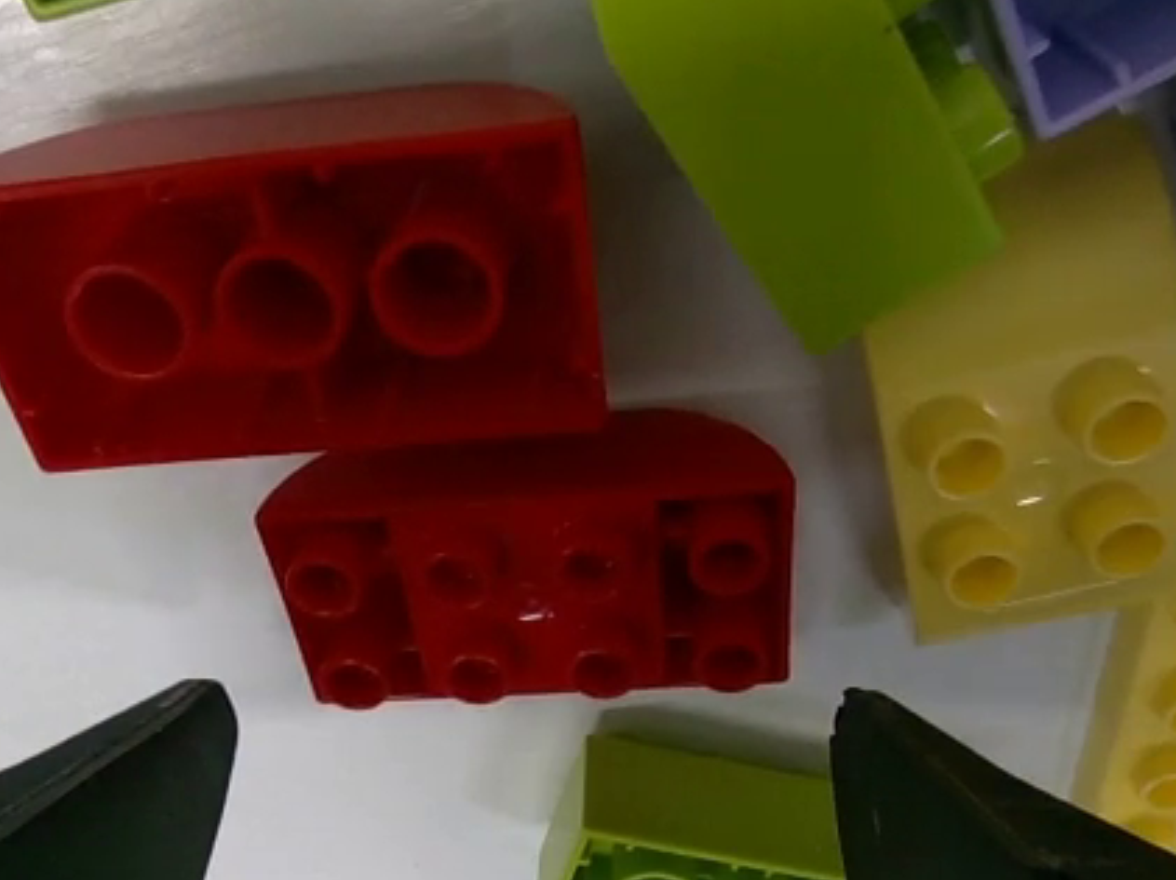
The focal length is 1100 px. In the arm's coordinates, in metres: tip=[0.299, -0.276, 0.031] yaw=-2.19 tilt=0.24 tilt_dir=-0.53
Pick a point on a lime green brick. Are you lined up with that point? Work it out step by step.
Lime green brick: pixel (691, 864)
Going straight down, the gripper lands at: (521, 633)
Offset right in the picture ≈ 0.026 m
Offset up in the picture ≈ -0.032 m
Picture right, in the arm's axes = (cos(yaw), sin(yaw)) = (cos(-2.19), sin(-2.19)) = (-0.580, -0.814)
Picture up, in the arm's axes = (-sin(yaw), cos(yaw)) = (0.814, -0.580)
Move = offset right * picture right + offset up * picture up = 0.026 * (-0.580, -0.814) + (-0.032) * (0.814, -0.580) = (-0.041, -0.003) m
Goal = tip + move = (0.299, -0.276) + (-0.041, -0.003) = (0.258, -0.279) m
Length of the move = sqrt((-0.041)^2 + (-0.003)^2) = 0.041 m
Lined up (within 0.02 m)? 0.041 >= 0.02, so no
